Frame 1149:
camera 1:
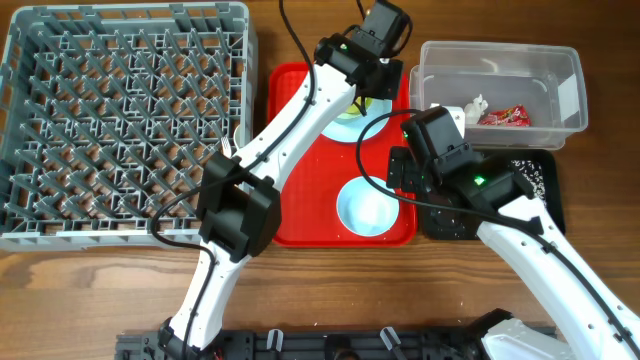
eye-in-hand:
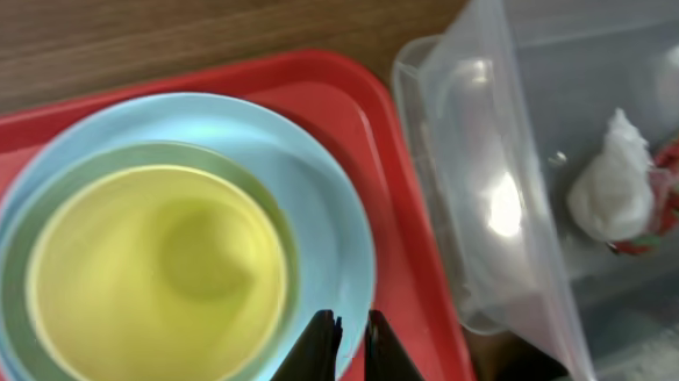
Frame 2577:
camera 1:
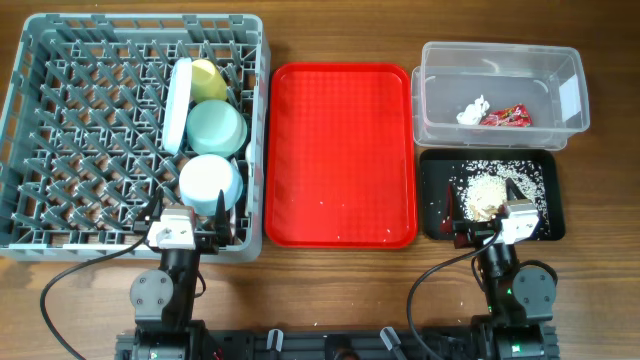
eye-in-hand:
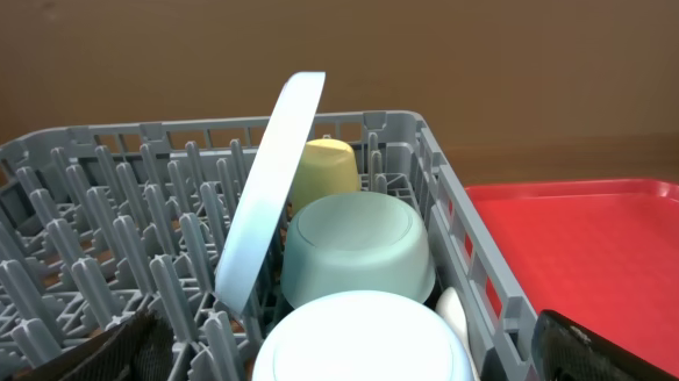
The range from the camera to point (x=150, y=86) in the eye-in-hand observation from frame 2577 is 58.2 cm.
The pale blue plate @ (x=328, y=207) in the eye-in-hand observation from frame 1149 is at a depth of 21.3 cm.
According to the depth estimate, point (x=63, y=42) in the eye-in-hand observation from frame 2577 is 55.3 cm from the camera.
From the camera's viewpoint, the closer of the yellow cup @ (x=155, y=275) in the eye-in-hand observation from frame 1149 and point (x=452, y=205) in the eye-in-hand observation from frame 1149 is the yellow cup @ (x=155, y=275) in the eye-in-hand observation from frame 1149.
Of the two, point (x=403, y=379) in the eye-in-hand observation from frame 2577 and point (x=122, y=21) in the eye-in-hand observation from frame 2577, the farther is point (x=122, y=21) in the eye-in-hand observation from frame 2577.
